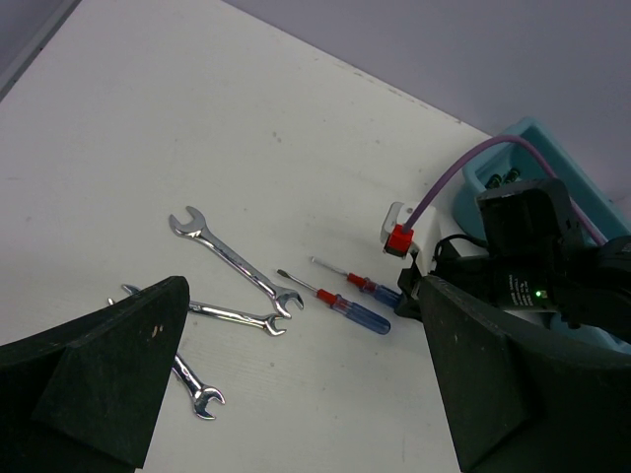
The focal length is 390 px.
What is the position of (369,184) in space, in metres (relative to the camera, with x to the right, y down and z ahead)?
(0.077, -0.087, 0.585)

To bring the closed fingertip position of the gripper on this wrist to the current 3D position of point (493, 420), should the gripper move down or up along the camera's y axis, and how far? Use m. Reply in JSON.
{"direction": "down", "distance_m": 0.025}

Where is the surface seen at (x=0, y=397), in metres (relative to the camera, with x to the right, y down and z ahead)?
(-0.052, 0.026, 0.063)

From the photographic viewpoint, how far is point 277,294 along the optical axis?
44.5 centimetres

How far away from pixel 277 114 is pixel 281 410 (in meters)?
0.401

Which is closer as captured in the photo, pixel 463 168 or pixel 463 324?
pixel 463 324

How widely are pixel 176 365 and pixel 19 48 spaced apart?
0.415 meters

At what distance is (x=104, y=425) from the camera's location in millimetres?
92

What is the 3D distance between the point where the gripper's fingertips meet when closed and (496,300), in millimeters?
269

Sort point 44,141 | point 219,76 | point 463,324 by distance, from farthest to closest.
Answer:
point 219,76, point 44,141, point 463,324

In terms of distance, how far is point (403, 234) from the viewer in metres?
0.359

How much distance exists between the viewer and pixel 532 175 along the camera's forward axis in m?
0.746

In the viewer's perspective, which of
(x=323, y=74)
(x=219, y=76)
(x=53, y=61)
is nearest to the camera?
(x=53, y=61)

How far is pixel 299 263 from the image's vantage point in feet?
1.566

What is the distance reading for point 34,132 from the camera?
0.411m

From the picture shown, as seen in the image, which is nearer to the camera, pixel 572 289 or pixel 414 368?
pixel 572 289

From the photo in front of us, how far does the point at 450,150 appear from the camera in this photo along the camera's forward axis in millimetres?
713

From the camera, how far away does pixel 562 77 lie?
668 mm

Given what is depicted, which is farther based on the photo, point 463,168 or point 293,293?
point 463,168

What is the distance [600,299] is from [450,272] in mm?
132

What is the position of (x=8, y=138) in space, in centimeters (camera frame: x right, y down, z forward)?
(-32.4, -10.8, 39.7)

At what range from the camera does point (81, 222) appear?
392 mm

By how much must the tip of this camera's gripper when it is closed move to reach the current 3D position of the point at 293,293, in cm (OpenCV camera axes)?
(-2.4, 4.4, 30.5)

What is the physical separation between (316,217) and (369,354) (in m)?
0.188

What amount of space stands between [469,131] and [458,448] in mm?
760

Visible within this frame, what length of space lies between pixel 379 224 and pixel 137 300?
1.542 feet

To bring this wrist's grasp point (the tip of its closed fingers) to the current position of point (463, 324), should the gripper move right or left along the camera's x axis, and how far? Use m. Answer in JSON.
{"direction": "right", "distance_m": 0.046}
